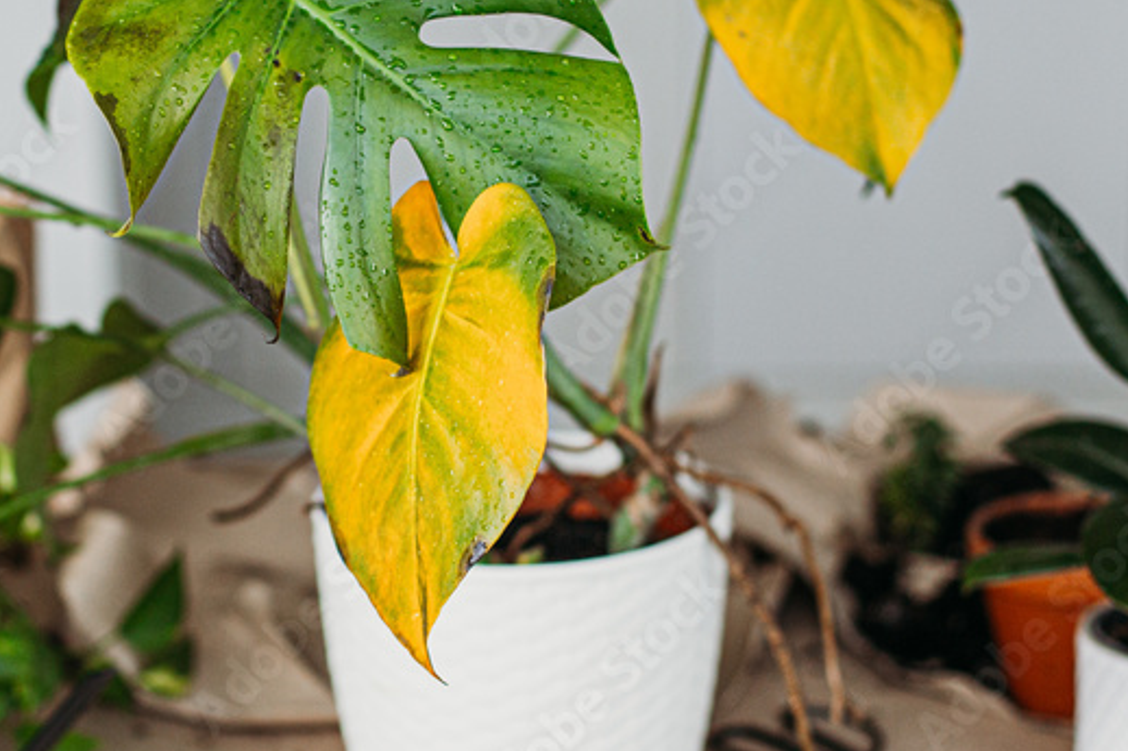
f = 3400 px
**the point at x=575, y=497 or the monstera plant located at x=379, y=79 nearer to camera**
monstera plant located at x=379, y=79

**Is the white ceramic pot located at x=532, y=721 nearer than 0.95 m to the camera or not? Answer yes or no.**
No

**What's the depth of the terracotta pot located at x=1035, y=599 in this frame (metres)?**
1.91

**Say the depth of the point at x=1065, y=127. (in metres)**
4.59

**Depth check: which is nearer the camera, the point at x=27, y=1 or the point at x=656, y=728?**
point at x=656, y=728

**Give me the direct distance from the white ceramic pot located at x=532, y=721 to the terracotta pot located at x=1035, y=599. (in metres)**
0.35

